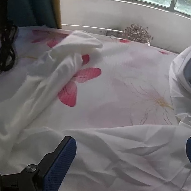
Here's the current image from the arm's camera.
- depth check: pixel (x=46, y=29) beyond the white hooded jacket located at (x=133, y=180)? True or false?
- true
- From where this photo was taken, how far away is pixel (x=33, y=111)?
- 17.0 centimetres
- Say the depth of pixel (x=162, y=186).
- 11.0 centimetres
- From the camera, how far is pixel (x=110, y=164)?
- 13.4 centimetres
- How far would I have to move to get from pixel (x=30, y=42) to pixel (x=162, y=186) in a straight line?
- 30.6 centimetres
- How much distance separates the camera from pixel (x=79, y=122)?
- 17.2 centimetres
